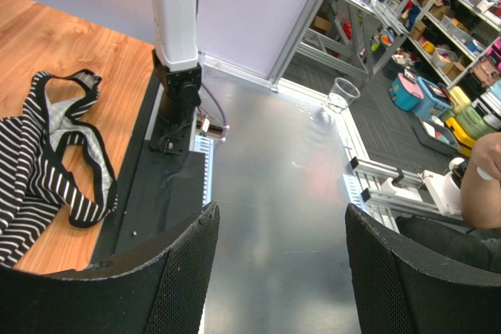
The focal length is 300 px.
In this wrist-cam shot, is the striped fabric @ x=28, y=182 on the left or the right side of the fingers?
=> Left.
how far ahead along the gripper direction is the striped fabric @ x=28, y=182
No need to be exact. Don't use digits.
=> Fifteen centimetres.
